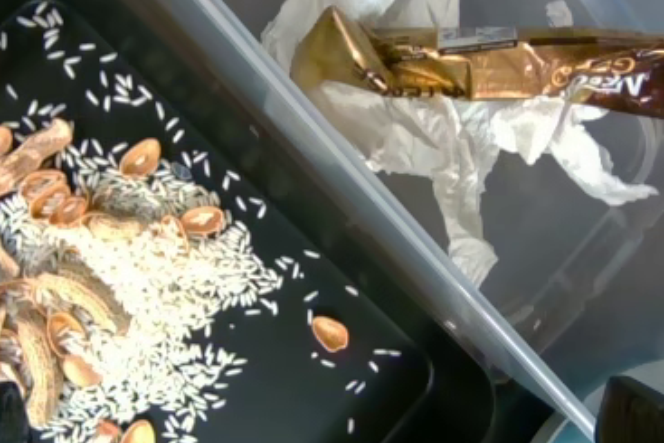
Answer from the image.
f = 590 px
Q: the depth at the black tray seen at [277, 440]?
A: The camera is separated from the black tray by 27.1 cm.
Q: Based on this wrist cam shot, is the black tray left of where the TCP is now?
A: Yes
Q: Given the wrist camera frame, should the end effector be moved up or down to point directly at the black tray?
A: To face the black tray head-on, the arm should shift in its camera frame down.
